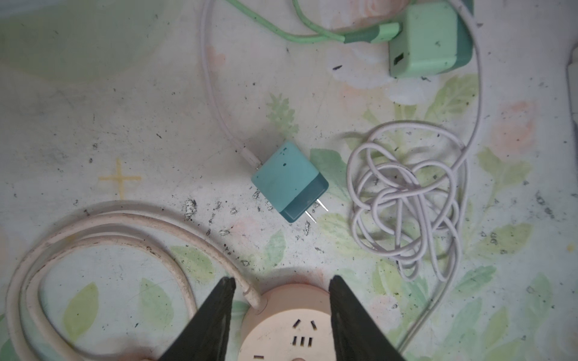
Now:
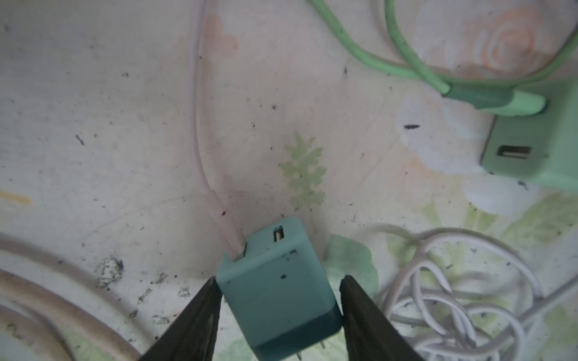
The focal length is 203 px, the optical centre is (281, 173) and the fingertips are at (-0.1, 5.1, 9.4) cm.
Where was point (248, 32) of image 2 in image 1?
[229, 48]
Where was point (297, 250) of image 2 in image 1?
[287, 148]
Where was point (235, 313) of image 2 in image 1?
[265, 194]
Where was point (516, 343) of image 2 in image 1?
[450, 180]
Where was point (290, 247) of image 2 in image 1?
[283, 148]
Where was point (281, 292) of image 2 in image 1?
[286, 173]
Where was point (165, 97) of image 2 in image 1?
[195, 98]
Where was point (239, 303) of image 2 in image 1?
[266, 187]
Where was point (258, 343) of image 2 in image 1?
[283, 208]
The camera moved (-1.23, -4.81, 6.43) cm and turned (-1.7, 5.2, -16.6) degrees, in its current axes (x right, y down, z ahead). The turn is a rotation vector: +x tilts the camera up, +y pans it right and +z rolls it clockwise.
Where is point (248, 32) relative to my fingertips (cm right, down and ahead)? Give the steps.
Match in image 1: (229, 48)
Lens distortion: small
Corrected for the turn = (229, 48) rotated by (1.7, -5.2, 16.6) degrees = (249, 24)
Shift in y = 24 - 32 = -8 px, too small to triangulate
Estimated depth ~ 8.5 cm
Right of the camera ~ -1.4 cm
Down from the camera ~ -5.6 cm
From the fingertips = (right, down, depth) - fingertips = (-1.4, -5.6, 8.5) - (-0.1, 5.1, 9.4) = (-1.3, -10.7, -0.9) cm
If I closed now, would that point be between the fingertips? no
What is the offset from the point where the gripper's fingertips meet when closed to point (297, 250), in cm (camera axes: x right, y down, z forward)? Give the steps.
Match in image 1: (287, 148)
Lens distortion: small
Corrected for the turn = (287, 148) rotated by (1.7, -5.2, 16.6) degrees = (277, 142)
Shift in y = 142 - 250 = -108 px
Pixels from centre = 142 - 173 = -31 px
Depth = (focal length * move down - pixels from centre * move ahead) / shift = (203 * (-4.81) - (-31) * 6.43) / (-108) = (-976.43 - (-199.33)) / (-108) = -777.1 / (-108) = 7.2 cm
Right of the camera = (x - centre x) * depth / focal length = (297 - 281) * 7.2 / 203 = 0.6 cm
Down from the camera = (y - centre y) * depth / focal length = (250 - 173) * 7.2 / 203 = 2.7 cm
From the fingertips = (right, down, depth) - fingertips = (0.6, 2.7, 7.2) - (-0.1, 5.1, 9.4) = (0.7, -2.4, -2.2) cm
If I closed now, would that point be between the fingertips? no
